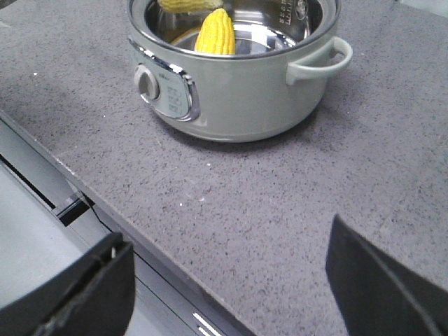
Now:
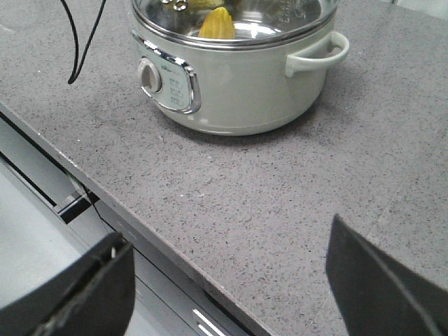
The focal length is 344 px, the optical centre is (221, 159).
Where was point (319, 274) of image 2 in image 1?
[320, 285]
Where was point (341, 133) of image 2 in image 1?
[343, 139]
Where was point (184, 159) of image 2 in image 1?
[183, 166]
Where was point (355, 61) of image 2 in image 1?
[358, 63]
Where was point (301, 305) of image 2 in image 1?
[302, 318]
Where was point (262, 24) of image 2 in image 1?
[262, 26]
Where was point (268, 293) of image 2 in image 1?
[268, 306]
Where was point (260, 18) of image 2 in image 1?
[261, 19]
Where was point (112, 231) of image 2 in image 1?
[111, 233]
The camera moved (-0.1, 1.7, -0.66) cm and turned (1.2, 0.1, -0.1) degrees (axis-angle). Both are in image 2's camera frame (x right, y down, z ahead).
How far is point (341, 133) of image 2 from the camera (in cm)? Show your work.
Match in image 1: (343, 139)
Lens distortion: small
Without the rotation = (343, 139) rotated by (-1.2, -0.1, 0.1) degrees = (342, 146)
Shift in y = 146 - 133 = 13 px
Pixels from centre = 146 - 159 = -13 px
Depth = (focal length * move down - pixels from centre * move ahead) / shift = (344 * 1.7 - (-13) * (-0.66)) / 13 = (584.8 - 8.58) / 13 = 576.22 / 13 = 44.3 cm
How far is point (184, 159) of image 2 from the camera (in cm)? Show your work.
Match in image 1: (183, 166)
Lens distortion: small
Without the rotation = (183, 166) rotated by (-1.2, -0.1, 0.1) degrees = (182, 173)
Shift in y = 173 - 159 = 14 px
Pixels from centre = 173 - 159 = 14 px
Depth = (focal length * move down - pixels from centre * move ahead) / shift = (344 * 1.7 - 14 * (-0.66)) / 14 = (584.8 - (-9.24)) / 14 = 594.04 / 14 = 42.4 cm
